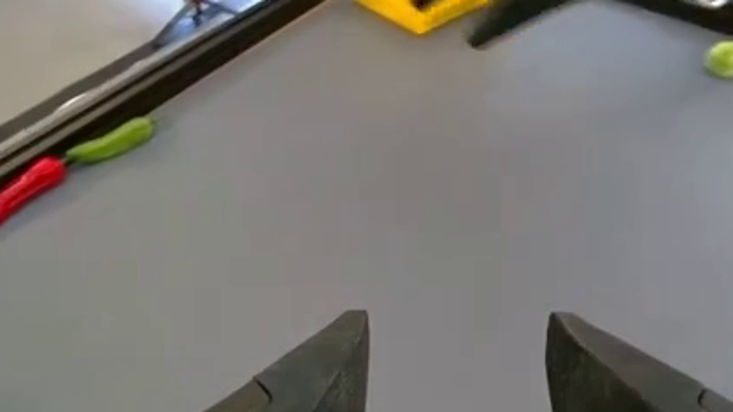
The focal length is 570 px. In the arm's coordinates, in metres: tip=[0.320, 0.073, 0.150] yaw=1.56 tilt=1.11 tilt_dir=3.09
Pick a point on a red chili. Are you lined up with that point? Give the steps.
Red chili: pixel (27, 188)
Going straight down, the gripper lands: below the image
Offset right in the image ≈ -0.215 m
Offset up in the image ≈ 0.189 m
Image right, in the arm's axes = (cos(yaw), sin(yaw)) = (cos(1.56), sin(1.56)) = (0.011, 1.000)
Image up, in the arm's axes = (-sin(yaw), cos(yaw)) = (-1.000, 0.011)
Move = offset right × image right + offset up × image up = -0.215 × (0.011, 1.000) + 0.189 × (-1.000, 0.011) = (-0.191, -0.213) m
Goal = tip + move = (0.320, 0.073) + (-0.191, -0.213) = (0.129, -0.140) m
Distance to move = √((-0.191)² + (-0.213)²) = 0.286 m
Lined up (within 0.02 m)? 0.286 ≥ 0.02, so no
